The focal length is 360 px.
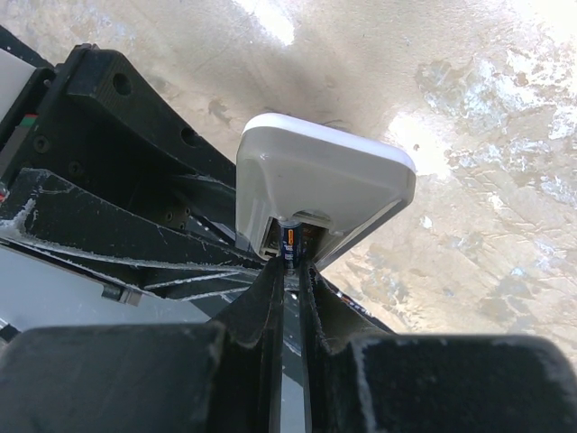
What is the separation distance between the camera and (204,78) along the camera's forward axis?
0.883ft

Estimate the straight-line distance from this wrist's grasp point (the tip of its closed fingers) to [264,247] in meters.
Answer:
0.014

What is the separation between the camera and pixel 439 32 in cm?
20.3

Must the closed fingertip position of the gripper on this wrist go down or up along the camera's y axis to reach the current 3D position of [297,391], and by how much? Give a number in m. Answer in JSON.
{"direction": "down", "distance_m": 0.186}

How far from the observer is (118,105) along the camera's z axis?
12.3cm

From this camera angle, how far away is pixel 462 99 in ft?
0.712

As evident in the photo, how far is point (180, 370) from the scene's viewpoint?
0.102 feet

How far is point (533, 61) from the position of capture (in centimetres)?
19.5

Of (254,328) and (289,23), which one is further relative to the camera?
(289,23)

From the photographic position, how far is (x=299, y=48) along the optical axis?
0.235m

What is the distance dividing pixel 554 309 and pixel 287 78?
26.4 cm

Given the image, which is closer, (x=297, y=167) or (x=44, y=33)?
(x=297, y=167)

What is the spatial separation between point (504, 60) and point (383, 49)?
0.226 feet

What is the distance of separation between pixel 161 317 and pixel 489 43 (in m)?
0.441

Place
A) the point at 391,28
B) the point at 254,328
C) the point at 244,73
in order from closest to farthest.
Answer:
the point at 254,328 < the point at 391,28 < the point at 244,73

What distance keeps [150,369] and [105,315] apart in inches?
21.42

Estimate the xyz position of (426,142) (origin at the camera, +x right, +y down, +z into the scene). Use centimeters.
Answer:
(8.8, -5.4, 23.7)

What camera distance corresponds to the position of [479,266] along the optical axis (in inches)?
10.66

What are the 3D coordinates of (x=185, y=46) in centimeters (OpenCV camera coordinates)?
(-8.2, -13.0, 26.1)

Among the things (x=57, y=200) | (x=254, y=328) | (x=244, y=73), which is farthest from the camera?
(x=244, y=73)

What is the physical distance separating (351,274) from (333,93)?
0.157 metres

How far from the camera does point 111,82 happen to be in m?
0.120

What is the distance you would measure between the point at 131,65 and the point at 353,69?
5.85 inches

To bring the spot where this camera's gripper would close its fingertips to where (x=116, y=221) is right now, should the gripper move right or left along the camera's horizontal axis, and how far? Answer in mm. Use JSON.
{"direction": "left", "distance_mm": 61}

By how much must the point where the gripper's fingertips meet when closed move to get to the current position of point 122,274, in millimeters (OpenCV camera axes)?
(-72, 4, 1)

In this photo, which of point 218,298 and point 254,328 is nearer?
point 254,328

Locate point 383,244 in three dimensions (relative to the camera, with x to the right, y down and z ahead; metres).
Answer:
(0.072, 0.018, 0.290)
